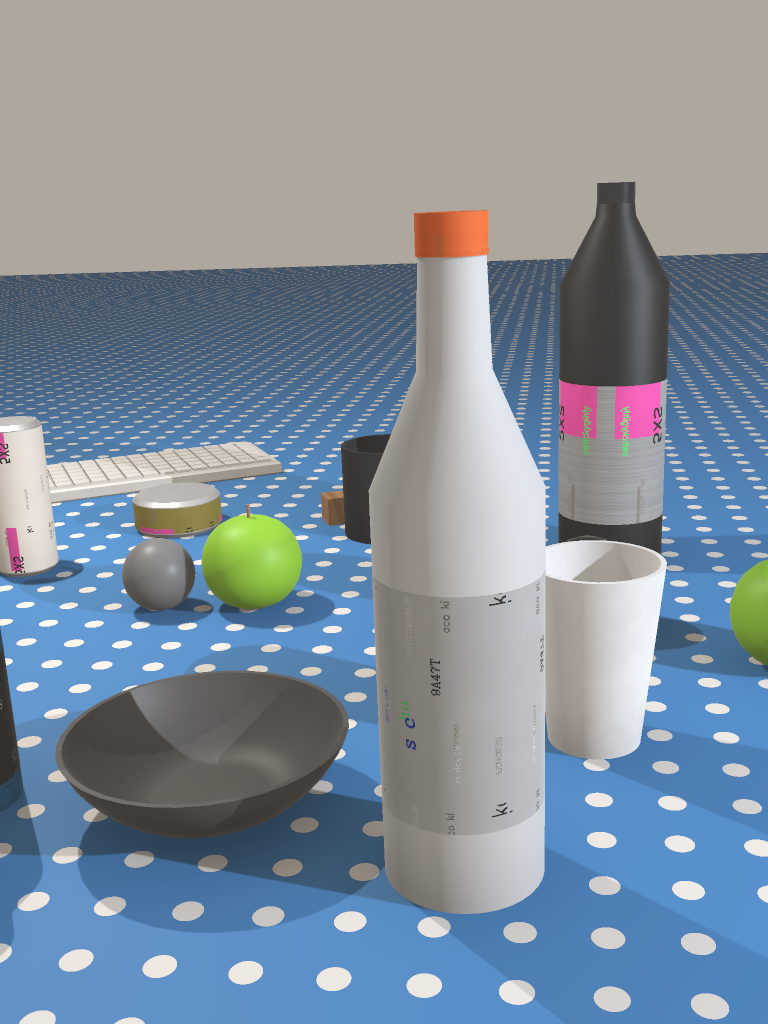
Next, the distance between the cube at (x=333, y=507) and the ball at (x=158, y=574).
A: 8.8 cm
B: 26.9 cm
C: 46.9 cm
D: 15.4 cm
B

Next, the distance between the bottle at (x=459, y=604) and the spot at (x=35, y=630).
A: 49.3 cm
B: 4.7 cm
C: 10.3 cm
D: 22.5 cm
A

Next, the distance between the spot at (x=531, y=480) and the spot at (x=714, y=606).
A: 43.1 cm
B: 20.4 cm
A

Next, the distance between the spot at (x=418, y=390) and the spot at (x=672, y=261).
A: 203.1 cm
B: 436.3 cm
B

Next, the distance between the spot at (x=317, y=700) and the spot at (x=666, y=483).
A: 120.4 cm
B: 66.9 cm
B

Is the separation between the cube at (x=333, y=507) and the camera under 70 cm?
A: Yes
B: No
B

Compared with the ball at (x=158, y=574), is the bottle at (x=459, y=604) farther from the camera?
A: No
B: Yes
A

